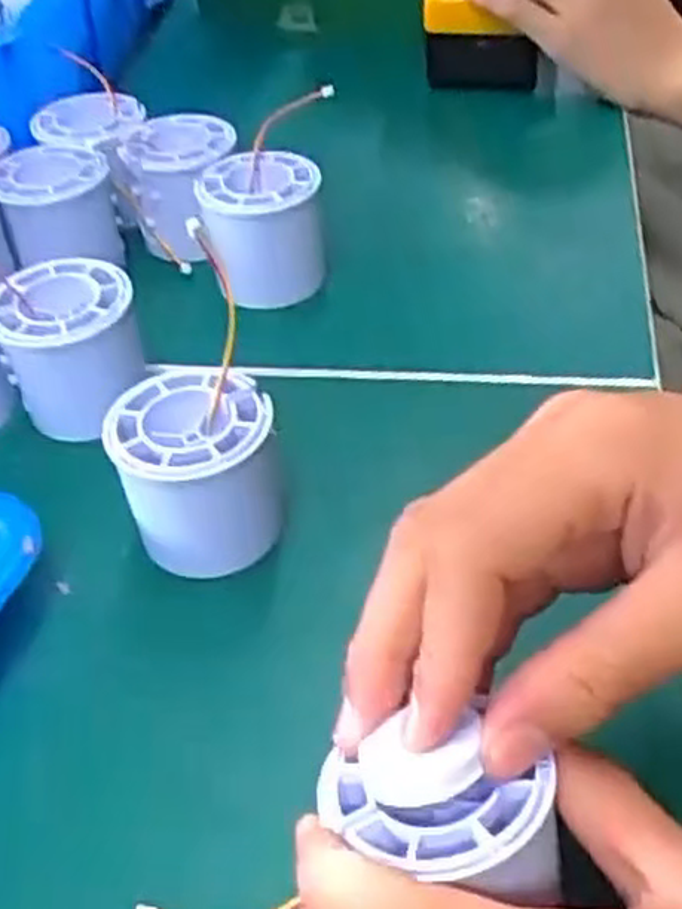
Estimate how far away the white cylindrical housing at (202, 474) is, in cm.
36.4
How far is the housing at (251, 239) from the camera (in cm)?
48.5
